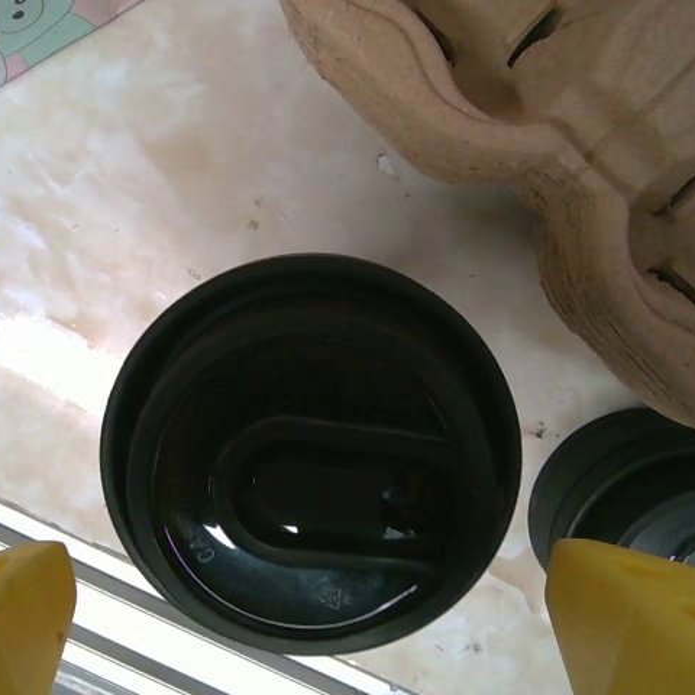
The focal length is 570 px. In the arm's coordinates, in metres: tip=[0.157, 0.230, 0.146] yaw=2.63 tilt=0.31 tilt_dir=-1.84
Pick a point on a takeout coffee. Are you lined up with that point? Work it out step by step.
Takeout coffee: at (310, 451)
Where the gripper would land: (316, 526)
Gap right in the picture ≈ -0.001 m
Gap up in the picture ≈ 0.014 m
Picture right, in the arm's axes = (cos(yaw), sin(yaw)) = (cos(2.63), sin(2.63)) = (-0.872, 0.490)
Picture up, in the arm's axes = (-sin(yaw), cos(yaw)) = (-0.490, -0.872)
Move = gap right * picture right + gap up * picture up = -0.001 * (-0.872, 0.490) + 0.014 * (-0.490, -0.872) = (-0.006, -0.013) m
New position = tip + move = (0.157, 0.230) + (-0.006, -0.013) = (0.151, 0.217) m
Distance to move = sqrt((-0.006)^2 + (-0.013)^2) = 0.014 m
Lined up (within 0.02 m)? 0.014 < 0.02, so yes
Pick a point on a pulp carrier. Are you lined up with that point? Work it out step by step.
Pulp carrier: at (595, 174)
Where the gripper would land: (316, 526)
Gap right in the picture ≈ 0.064 m
Gap up in the picture ≈ 0.070 m
Picture right, in the arm's axes = (cos(yaw), sin(yaw)) = (cos(2.63), sin(2.63)) = (-0.872, 0.490)
Picture up, in the arm's axes = (-sin(yaw), cos(yaw)) = (-0.490, -0.872)
Move = gap right * picture right + gap up * picture up = 0.064 * (-0.872, 0.490) + 0.070 * (-0.490, -0.872) = (-0.090, -0.030) m
New position = tip + move = (0.157, 0.230) + (-0.090, -0.030) = (0.067, 0.200) m
Distance to move = sqrt((-0.090)^2 + (-0.030)^2) = 0.095 m
Lined up (within 0.02 m)? 0.095 >= 0.02, so no
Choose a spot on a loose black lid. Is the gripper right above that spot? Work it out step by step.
Loose black lid: at (646, 501)
Where the gripper would land: (316, 526)
Gap right in the picture ≈ 0.104 m
Gap up in the picture ≈ -0.028 m (measured parallel to the ground, though from here the point appears above the landing spot)
Picture right, in the arm's axes = (cos(yaw), sin(yaw)) = (cos(2.63), sin(2.63)) = (-0.872, 0.490)
Picture up, in the arm's axes = (-sin(yaw), cos(yaw)) = (-0.490, -0.872)
Move = gap right * picture right + gap up * picture up = 0.104 * (-0.872, 0.490) + (-0.028) * (-0.490, -0.872) = (-0.077, 0.075) m
New position = tip + move = (0.157, 0.230) + (-0.077, 0.075) = (0.080, 0.305) m
Distance to move = sqrt((-0.077)^2 + 0.075^2) = 0.107 m
Lined up (within 0.02 m)? 0.107 >= 0.02, so no
